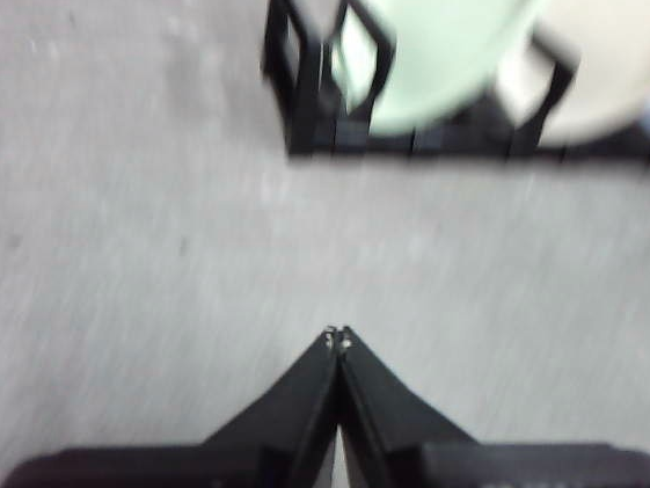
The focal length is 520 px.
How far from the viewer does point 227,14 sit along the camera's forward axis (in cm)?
47.2

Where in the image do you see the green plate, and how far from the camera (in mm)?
[445,41], 344 mm

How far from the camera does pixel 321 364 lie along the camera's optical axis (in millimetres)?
108

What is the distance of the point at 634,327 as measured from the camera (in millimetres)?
283

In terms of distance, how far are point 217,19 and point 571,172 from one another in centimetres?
32.2

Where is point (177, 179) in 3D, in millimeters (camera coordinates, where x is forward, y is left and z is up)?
(295, 82, 36)

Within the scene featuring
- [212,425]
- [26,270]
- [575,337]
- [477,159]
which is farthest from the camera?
[477,159]

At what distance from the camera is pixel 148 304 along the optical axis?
23.0 centimetres

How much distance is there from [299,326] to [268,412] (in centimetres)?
14.9

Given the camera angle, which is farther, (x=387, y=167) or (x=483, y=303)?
(x=387, y=167)

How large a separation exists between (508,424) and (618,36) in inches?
12.12

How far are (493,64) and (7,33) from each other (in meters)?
0.325

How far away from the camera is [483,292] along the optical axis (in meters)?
0.280

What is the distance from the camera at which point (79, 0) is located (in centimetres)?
42.7

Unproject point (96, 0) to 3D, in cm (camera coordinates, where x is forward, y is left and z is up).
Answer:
(43.4, 18.6, 19.9)

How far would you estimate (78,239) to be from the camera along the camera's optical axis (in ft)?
0.813

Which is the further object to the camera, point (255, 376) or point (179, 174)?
point (179, 174)

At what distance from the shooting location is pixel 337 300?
0.254 meters
